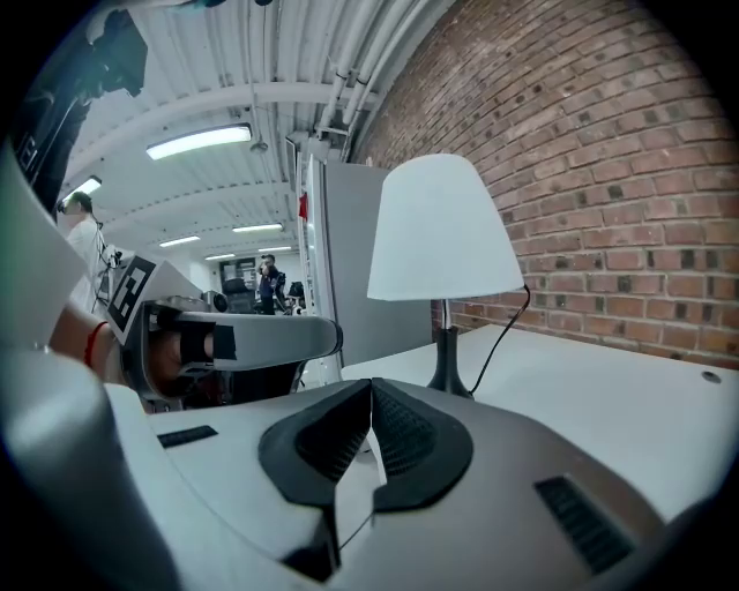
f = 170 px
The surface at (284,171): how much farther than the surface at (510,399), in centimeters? 226.0
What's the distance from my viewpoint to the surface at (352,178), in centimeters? 69.8
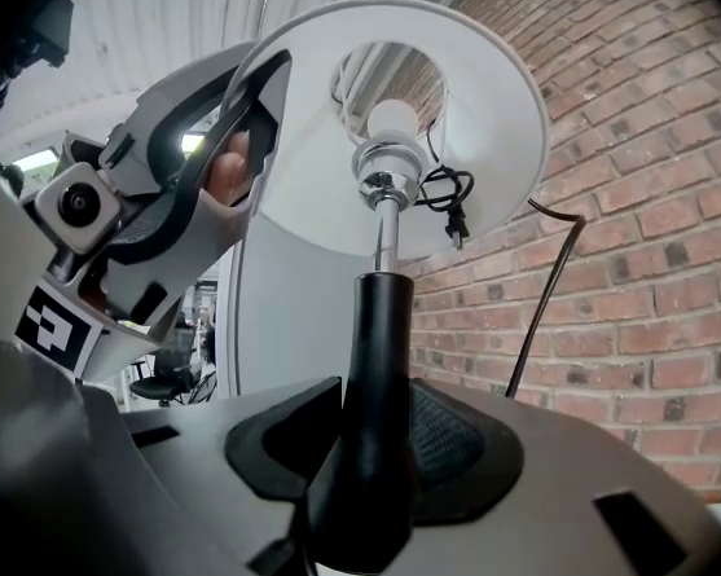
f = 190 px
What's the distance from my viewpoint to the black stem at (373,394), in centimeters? 9.3
